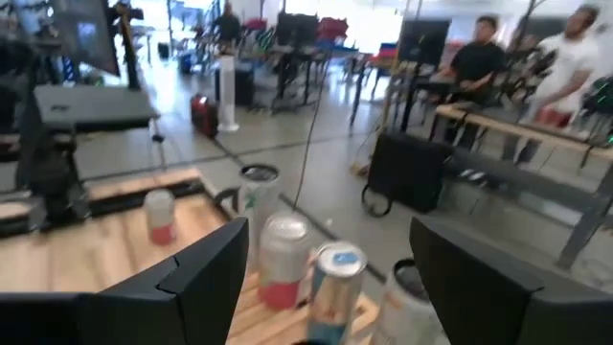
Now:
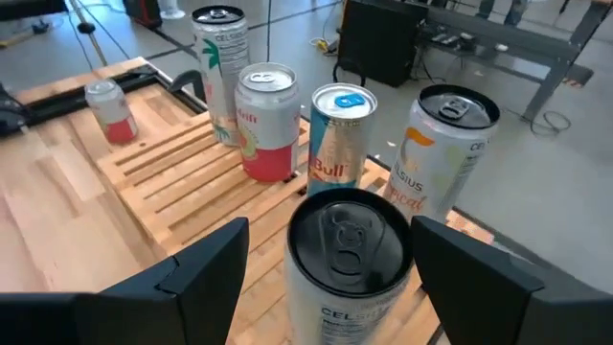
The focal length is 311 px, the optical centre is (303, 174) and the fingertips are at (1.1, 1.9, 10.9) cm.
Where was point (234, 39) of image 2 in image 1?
[268, 192]
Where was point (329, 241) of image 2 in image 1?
out of view
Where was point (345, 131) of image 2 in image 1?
[338, 284]
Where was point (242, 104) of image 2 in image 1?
[265, 244]
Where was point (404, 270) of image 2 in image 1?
out of view
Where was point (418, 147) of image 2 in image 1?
[391, 308]
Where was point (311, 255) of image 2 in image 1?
out of view
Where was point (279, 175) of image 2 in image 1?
[287, 304]
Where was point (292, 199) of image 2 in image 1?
[299, 326]
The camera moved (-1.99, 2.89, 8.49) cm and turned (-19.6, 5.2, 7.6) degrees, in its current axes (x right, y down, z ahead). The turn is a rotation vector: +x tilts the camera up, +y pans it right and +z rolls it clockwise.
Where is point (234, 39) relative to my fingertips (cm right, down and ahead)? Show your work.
Same point in image 1: (268, 192)
Lens distortion: small
With the camera's turn undone = (268, 192) rotated by (19.6, -5.2, -7.6) degrees = (232, 90)
Shift in y = 90 - 39 = 51 px
Pixels from centre = 90 - 174 = -84 px
Depth = (focal length × move down - pixels from centre × move ahead) / shift = (311 × 2.89 - (-84) × 8.49) / 51 = (898.79 - (-713.16)) / 51 = 1611.95 / 51 = 31.6 cm
Right of the camera = (x - centre x) × depth / focal length = (234 - 303) × 31.6 / 311 = -7.0 cm
Down from the camera = (y - centre y) × depth / focal length = (39 - 174) × 31.6 / 311 = -13.7 cm
Offset = (right, down, depth) - fingertips = (-7.0, -13.7, 31.6) - (1.1, 1.9, 10.9) = (-8.1, -15.6, 20.7) cm
Between the fingers? no
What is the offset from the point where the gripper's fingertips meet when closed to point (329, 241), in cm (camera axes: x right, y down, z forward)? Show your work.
Same point in image 1: out of view, so can't triangulate
Depth by eye ≈ 11.4 cm
Right of the camera = (x - centre x) × depth / focal length = (329 - 303) × 11.4 / 311 = 1.0 cm
Down from the camera = (y - centre y) × depth / focal length = (241 - 174) × 11.4 / 311 = 2.5 cm
Offset = (right, down, depth) - fingertips = (1.0, 2.5, 11.4) - (1.1, 1.9, 10.9) = (-0.1, 0.6, 0.5) cm
Between the fingers? yes
